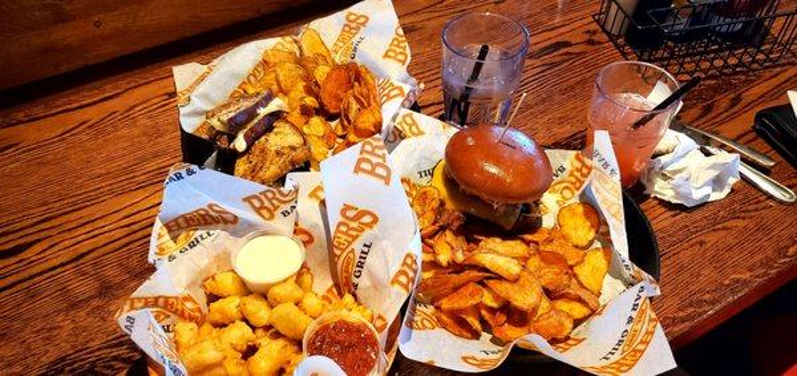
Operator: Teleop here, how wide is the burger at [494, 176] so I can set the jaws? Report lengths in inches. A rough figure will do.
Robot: 4 inches
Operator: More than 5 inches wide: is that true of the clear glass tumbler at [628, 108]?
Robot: no
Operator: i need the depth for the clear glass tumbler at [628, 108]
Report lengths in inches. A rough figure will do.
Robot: 30 inches
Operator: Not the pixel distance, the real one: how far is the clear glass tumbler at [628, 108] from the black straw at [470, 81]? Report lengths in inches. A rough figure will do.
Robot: 7 inches
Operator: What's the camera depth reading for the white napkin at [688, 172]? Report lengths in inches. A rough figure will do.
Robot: 31 inches
